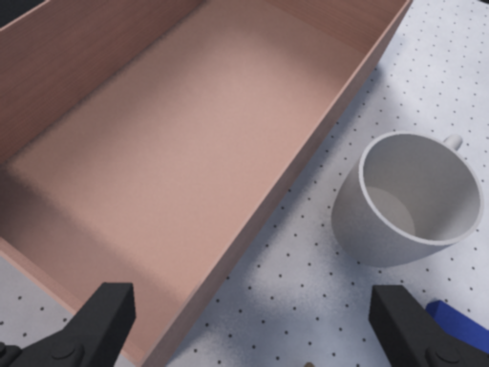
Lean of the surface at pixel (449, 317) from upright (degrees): 90 degrees
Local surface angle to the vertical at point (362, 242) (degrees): 4 degrees
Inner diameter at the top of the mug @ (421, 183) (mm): 71 mm
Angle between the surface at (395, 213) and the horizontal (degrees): 0 degrees
